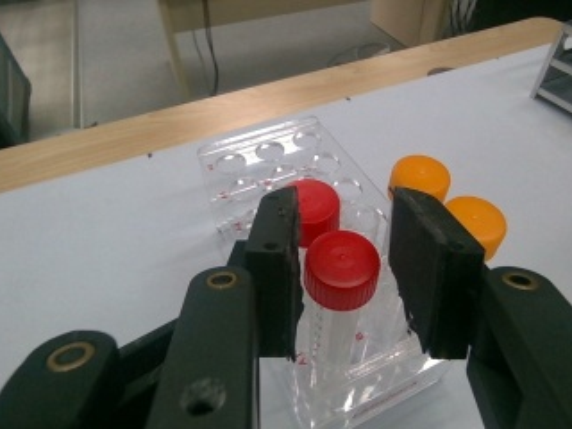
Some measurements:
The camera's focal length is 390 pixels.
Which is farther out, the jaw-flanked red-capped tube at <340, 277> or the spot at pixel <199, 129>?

spot at pixel <199, 129>

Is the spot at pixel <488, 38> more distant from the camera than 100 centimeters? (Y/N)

N

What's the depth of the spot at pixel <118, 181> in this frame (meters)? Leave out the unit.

0.326

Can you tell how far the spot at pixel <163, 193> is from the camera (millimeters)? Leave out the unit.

313

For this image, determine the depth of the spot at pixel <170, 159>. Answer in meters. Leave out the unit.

0.342

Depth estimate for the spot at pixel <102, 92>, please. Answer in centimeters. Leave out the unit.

179.0

